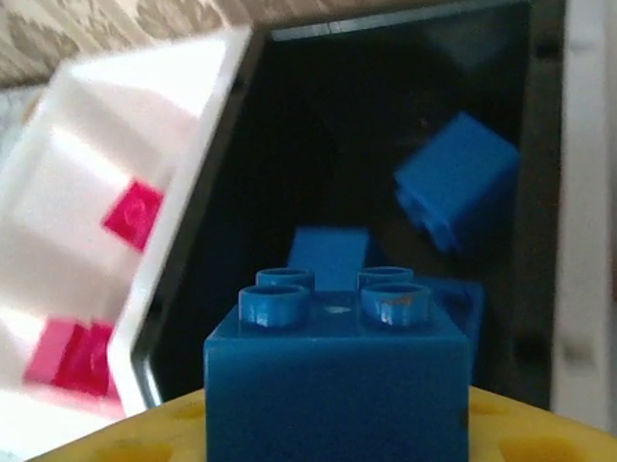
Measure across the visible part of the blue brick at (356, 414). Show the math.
Actual size ≈ 3.1 cm
Endpoints: (206, 414), (467, 414)
Size in pixels = 467 − 206 = 261 px
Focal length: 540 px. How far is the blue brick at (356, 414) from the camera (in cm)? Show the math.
Distance from the camera = focal length × actual size ÷ size in pixels = 540 × 3.1 ÷ 261 = 6.4 cm
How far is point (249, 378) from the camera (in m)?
0.06
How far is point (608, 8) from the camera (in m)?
0.16
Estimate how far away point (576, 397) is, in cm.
11.1
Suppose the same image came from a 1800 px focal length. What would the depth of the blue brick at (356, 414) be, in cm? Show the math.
Distance from the camera = focal length × actual size ÷ size in pixels = 1800 × 3.1 ÷ 261 = 21.4 cm
